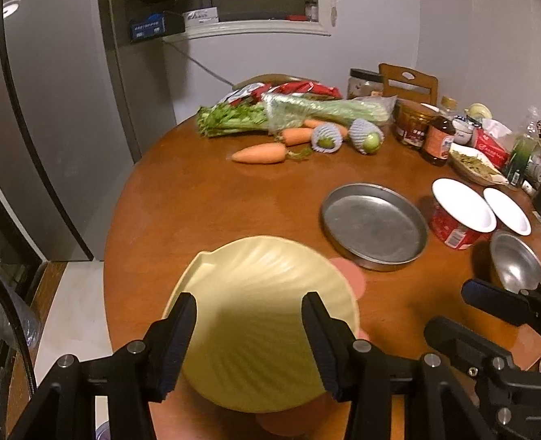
Say which is more distant from the camera: point <293, 194> or point <358, 102>.
The farther one is point <358, 102>.
Which of the two, point <188, 187> or point <151, 391>, is further from the camera?
Probably point <188, 187>.
Tell me the distance from the viewpoint to point <172, 153>. Roughly is fine.
44 cm.
Range to point <289, 203>? Roughly is fine.
It's 33 cm away.
What's the camera's distance to point <423, 250>? Roughly is fine.
About 25 cm.
Estimate the true distance between point <172, 153> and point <151, 391>. Roughly is fine.
Straight line: 45 cm.
